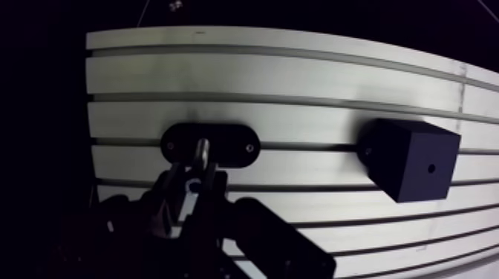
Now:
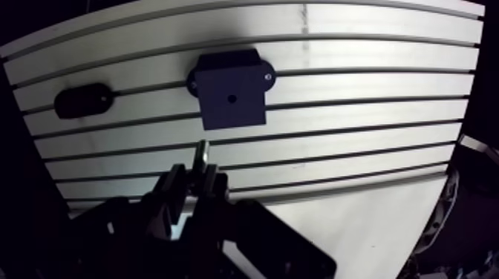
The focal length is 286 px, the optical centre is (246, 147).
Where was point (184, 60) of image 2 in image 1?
[358, 120]
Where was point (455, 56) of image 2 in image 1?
out of view
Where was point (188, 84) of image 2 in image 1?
[359, 149]
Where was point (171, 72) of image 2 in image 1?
[340, 131]
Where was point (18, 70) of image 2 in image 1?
[109, 74]
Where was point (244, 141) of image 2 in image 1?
[386, 222]
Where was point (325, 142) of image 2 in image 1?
[448, 224]
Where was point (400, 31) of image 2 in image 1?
out of view
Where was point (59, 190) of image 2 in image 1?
hidden
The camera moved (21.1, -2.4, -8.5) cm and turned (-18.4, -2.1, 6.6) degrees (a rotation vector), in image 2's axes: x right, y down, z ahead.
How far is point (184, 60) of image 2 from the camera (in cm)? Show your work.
In image 1: (358, 120)
Lens distortion: too large to triangulate
Depth ≈ 35.8 cm
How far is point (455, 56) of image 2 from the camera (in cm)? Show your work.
In image 1: out of view, so can't triangulate
Depth ≈ 36.0 cm
